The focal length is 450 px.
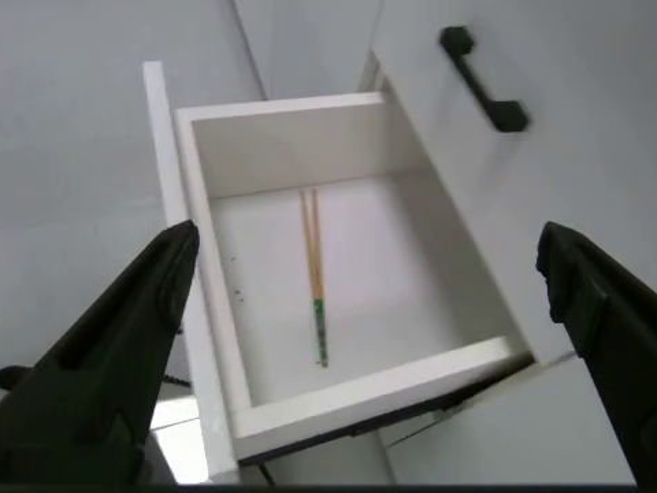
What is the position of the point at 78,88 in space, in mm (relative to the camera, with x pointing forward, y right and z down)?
(1110, -613, -388)

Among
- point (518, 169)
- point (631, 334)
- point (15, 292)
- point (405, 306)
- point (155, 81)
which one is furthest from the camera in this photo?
point (15, 292)

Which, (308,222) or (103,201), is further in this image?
(103,201)

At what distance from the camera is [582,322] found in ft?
0.326

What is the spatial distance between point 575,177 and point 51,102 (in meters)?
1.192

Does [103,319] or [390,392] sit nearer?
[103,319]

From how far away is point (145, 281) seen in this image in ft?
0.329

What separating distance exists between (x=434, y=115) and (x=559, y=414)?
0.840ft

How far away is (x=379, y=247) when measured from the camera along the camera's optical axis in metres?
0.556

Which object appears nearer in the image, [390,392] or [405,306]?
[390,392]

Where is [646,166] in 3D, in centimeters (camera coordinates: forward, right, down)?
(21.6, 15.7, -4.0)

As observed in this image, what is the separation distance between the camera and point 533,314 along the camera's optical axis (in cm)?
31.4

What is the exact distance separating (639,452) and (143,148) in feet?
3.581

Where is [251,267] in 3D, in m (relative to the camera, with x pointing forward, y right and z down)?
(0.526, -0.090, 0.026)

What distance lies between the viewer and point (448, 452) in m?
0.480

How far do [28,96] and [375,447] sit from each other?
1.113 meters

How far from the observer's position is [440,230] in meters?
0.575

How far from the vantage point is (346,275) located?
1.747ft

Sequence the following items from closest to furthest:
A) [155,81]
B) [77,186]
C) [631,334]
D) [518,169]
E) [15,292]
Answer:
[631,334]
[518,169]
[155,81]
[15,292]
[77,186]

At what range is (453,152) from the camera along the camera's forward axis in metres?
0.374

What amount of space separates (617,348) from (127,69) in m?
1.306

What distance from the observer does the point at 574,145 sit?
0.840 ft

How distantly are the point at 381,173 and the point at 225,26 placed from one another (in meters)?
0.931
